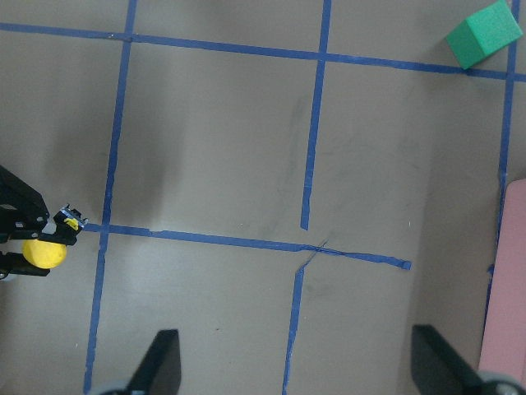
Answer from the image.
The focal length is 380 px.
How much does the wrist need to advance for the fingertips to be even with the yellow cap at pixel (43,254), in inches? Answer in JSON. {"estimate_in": 7.7}
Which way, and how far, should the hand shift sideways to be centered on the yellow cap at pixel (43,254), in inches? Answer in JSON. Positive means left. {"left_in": 8.7}
